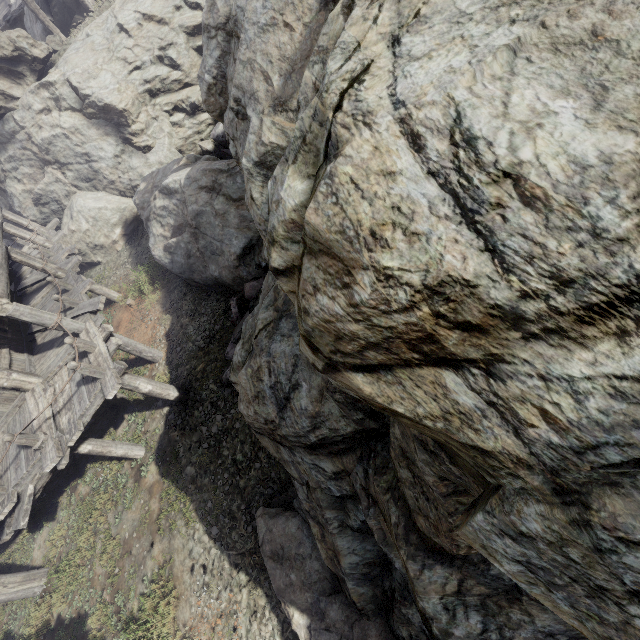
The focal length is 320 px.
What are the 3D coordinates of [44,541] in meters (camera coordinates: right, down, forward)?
(-9.00, 7.24, 10.45)

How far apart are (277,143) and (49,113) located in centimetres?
1738

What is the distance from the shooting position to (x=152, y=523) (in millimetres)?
8781

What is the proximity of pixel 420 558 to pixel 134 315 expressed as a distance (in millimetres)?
13370

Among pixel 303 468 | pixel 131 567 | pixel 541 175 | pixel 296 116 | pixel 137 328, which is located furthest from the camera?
pixel 137 328

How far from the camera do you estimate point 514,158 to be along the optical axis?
3.06 ft

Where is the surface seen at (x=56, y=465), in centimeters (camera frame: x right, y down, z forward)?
(-641, 354, 779)

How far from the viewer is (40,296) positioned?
12.3m

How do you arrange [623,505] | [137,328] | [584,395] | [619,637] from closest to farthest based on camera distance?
[584,395] < [623,505] < [619,637] < [137,328]

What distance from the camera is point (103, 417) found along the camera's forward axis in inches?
433

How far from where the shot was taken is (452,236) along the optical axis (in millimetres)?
1031

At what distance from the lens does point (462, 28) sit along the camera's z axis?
1.11m

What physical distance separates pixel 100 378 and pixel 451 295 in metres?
9.35

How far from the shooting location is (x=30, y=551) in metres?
10.5

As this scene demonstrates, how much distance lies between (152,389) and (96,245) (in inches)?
411

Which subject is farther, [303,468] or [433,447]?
[303,468]

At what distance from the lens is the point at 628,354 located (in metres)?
0.99

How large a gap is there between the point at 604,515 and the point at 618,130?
1.28 meters

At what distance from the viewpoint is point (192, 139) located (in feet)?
49.2

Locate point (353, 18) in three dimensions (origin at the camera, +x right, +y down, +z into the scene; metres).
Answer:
(0.16, -1.44, 1.53)

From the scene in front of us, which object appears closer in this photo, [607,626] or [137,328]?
[607,626]

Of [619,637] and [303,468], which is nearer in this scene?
[619,637]

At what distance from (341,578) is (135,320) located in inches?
462
